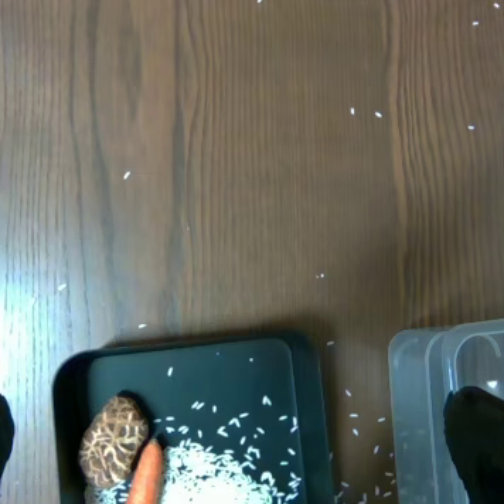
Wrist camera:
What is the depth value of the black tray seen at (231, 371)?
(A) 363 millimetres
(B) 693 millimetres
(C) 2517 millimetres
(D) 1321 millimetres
(A)
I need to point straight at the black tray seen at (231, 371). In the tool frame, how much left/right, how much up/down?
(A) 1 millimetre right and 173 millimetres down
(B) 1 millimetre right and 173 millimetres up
(A)
